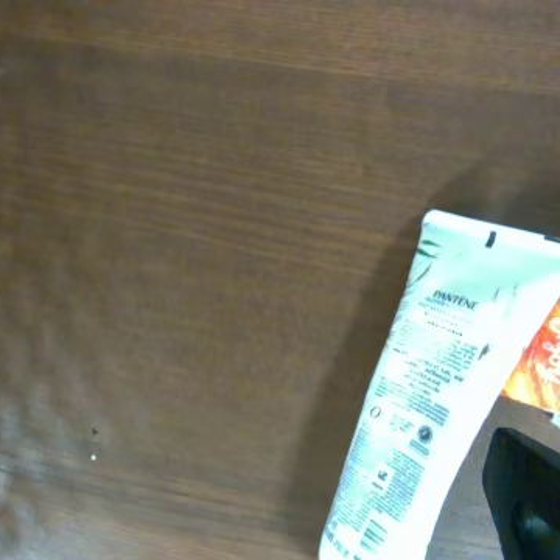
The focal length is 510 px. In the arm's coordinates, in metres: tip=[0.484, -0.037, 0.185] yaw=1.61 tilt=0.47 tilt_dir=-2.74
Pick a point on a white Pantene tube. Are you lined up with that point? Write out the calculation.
White Pantene tube: at (492, 271)
Spot straight below the gripper: (295, 334)
Offset right in the image: about 0.092 m
Offset up in the image: about 0.037 m
Image right, in the arm's axes = (cos(yaw), sin(yaw)) = (cos(1.61), sin(1.61)) = (-0.039, 0.999)
Image up, in the arm's axes = (-sin(yaw), cos(yaw)) = (-0.999, -0.039)
Move = offset right * image right + offset up * image up = 0.092 * (-0.039, 0.999) + 0.037 * (-0.999, -0.039) = (-0.041, 0.090) m
Goal = tip + move = (0.484, -0.037) + (-0.041, 0.090) = (0.443, 0.053) m
Length of the move = sqrt((-0.041)^2 + 0.090^2) = 0.099 m
Lined up (within 0.02 m)? 0.099 >= 0.02, so no
